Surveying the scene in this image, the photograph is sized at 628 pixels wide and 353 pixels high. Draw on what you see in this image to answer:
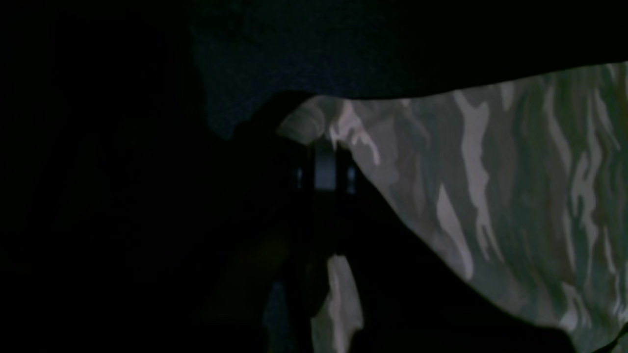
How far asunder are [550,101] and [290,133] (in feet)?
0.544

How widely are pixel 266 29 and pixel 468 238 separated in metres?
0.157

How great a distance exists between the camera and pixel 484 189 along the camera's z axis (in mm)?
155

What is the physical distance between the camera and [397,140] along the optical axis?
0.470ft

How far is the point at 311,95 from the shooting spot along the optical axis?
13.3cm

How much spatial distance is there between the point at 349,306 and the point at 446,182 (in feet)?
0.282

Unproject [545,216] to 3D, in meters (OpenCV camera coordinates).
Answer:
(0.142, 0.024, 0.166)

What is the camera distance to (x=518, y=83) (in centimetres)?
16.0

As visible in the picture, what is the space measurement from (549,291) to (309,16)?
0.711ft

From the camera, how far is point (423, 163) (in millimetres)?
146

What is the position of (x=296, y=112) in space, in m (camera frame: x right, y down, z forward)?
(-0.011, -0.033, 0.131)

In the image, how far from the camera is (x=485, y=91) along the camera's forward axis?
0.155 meters

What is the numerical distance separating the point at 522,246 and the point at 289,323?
146mm

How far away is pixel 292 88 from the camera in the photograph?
5.18 inches

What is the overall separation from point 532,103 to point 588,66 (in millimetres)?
54

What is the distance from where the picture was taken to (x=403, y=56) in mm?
144

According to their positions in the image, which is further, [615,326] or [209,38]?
[615,326]

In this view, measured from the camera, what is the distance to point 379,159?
0.142m

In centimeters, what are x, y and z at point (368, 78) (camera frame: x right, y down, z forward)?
(2.6, -5.3, 14.0)

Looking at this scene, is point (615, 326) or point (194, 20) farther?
point (615, 326)
